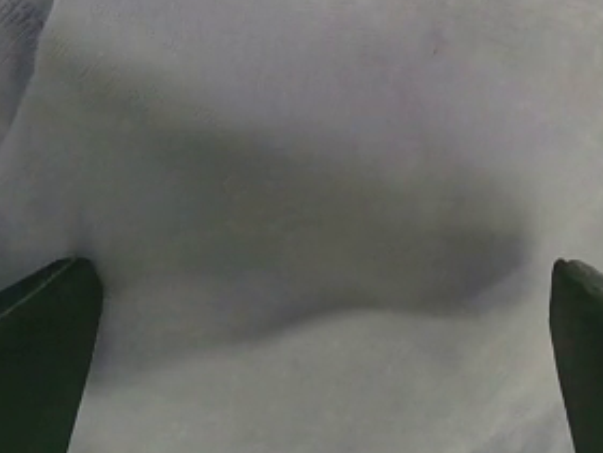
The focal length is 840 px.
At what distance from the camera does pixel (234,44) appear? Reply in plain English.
Seen from the camera, pixel (234,44) lies at a depth of 13.9 cm.
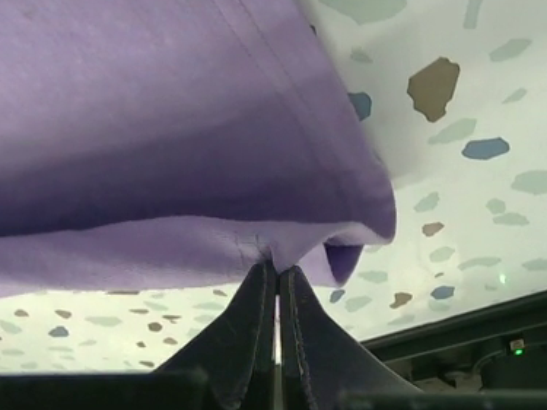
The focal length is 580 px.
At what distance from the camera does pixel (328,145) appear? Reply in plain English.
Seen from the camera, pixel (328,145) lies at a depth of 19.0 cm.
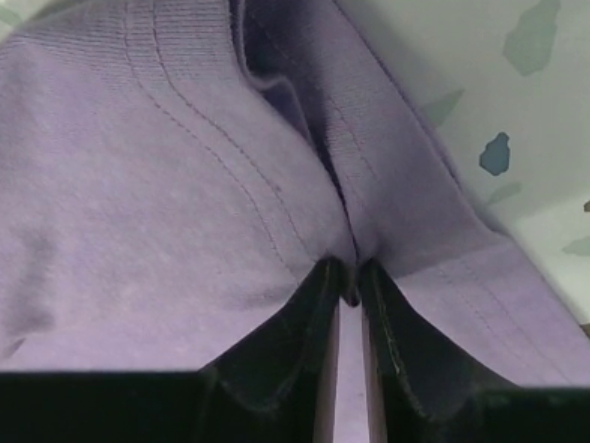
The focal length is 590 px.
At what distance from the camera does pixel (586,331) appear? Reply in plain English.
Seen from the camera, pixel (586,331) lies at a depth of 16.0 cm.
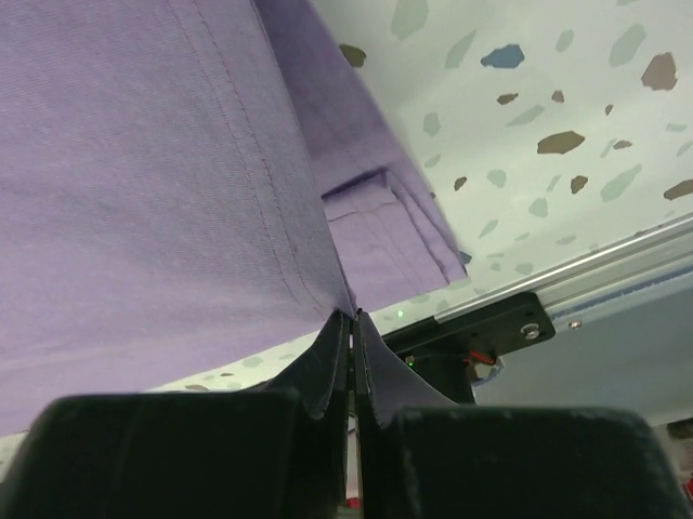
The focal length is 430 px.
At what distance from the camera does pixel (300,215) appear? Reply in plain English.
Seen from the camera, pixel (300,215) lies at a depth of 16.0 cm.
